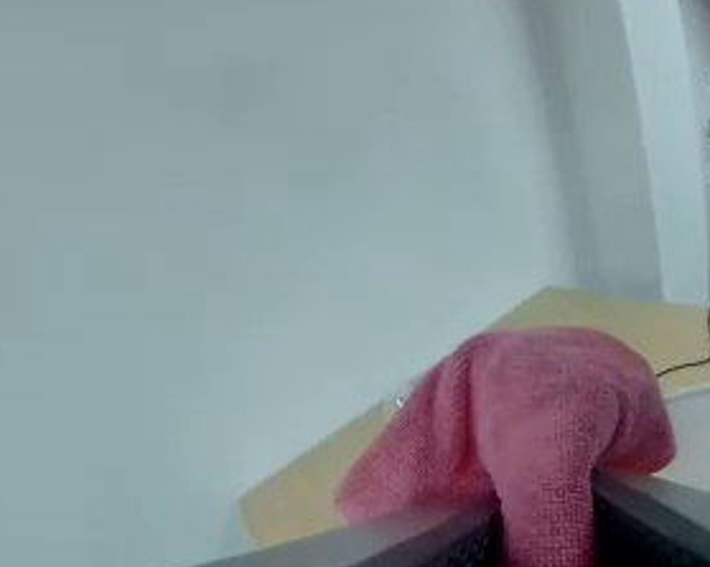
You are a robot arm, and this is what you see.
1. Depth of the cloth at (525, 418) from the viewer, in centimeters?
9
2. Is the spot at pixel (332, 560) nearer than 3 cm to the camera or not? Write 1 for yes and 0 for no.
0
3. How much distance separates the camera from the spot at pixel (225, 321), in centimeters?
80
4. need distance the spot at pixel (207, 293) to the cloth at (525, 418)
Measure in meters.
0.77
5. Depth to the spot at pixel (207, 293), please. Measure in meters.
0.79
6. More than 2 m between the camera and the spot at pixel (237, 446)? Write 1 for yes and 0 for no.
0
